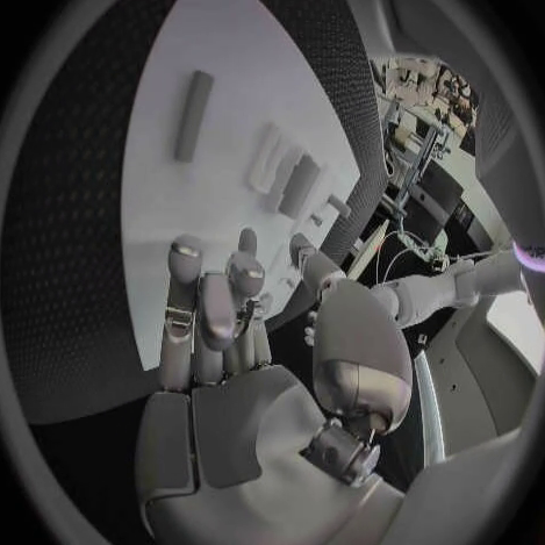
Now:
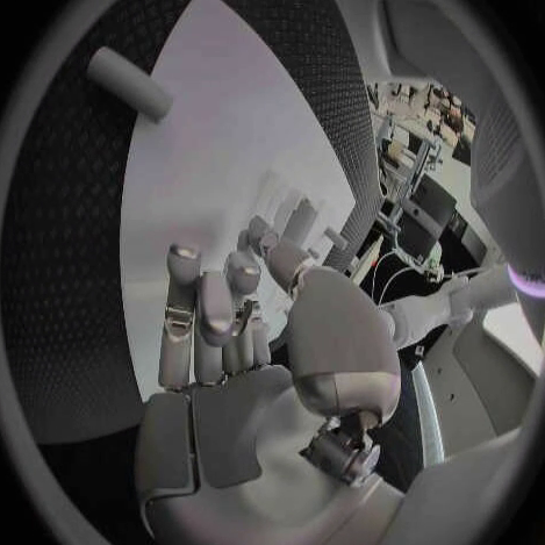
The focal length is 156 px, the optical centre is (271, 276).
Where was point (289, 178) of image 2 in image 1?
[292, 135]
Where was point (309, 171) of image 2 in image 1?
[312, 131]
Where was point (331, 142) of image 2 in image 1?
[334, 107]
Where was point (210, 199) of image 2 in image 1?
[213, 147]
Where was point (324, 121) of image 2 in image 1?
[326, 84]
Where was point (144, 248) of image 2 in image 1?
[146, 192]
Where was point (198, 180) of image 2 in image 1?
[201, 127]
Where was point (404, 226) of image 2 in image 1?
[411, 211]
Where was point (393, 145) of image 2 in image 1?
[400, 130]
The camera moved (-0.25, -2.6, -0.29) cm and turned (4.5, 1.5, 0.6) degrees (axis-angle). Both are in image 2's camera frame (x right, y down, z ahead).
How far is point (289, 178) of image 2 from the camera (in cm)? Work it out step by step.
Same point in image 1: (292, 135)
Lens distortion: too large to triangulate
Depth: about 15.3 cm
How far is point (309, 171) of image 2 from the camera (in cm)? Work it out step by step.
Same point in image 1: (312, 131)
Lens distortion: too large to triangulate
Depth: about 16.5 cm
